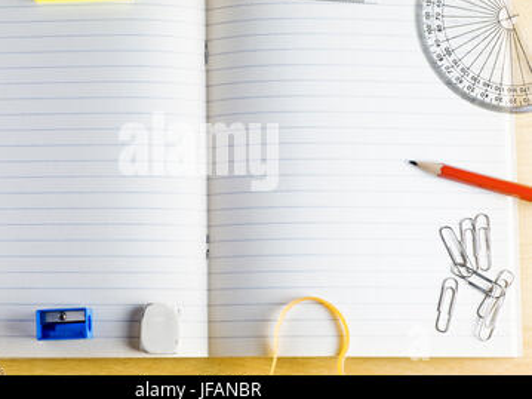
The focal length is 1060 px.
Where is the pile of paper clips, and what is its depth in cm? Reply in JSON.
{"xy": [473, 275], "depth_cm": 53.5}
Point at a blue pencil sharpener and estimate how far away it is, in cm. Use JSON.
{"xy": [64, 324], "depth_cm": 52.7}
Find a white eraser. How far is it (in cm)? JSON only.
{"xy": [159, 330], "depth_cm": 52.6}
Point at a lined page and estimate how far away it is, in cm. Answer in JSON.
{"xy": [347, 175], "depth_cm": 53.7}
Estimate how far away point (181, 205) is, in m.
0.538
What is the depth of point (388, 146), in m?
0.540
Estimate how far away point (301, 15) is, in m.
0.543
